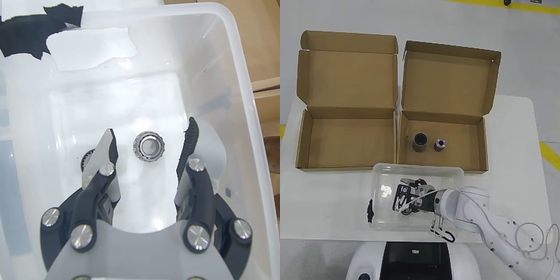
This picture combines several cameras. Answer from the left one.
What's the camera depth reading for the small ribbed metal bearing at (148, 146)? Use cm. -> 19.2
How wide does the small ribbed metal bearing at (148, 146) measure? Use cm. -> 3.7
